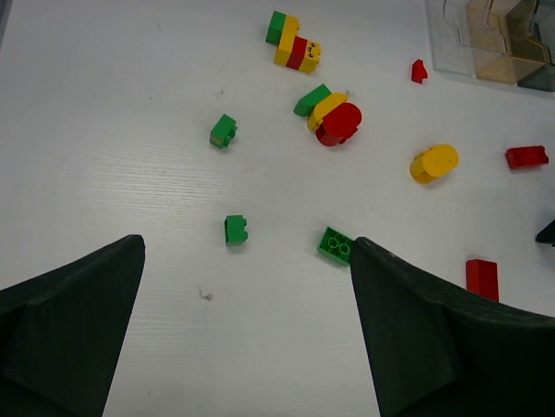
(1) To approach the small green lego near (336,244) from the side away from the yellow lego near (436,162), do I come in from the left or right, in the camera view?
Solution: left
(2) Which direction, right or left in the image, do you nudge the small green lego near (336,244) to move it nearer the yellow lego near (436,162)?
Solution: right
(3) Does a band rising from the image's bottom edge touch the small green lego near (336,244) before it touches the yellow lego near (436,162)?
Solution: yes
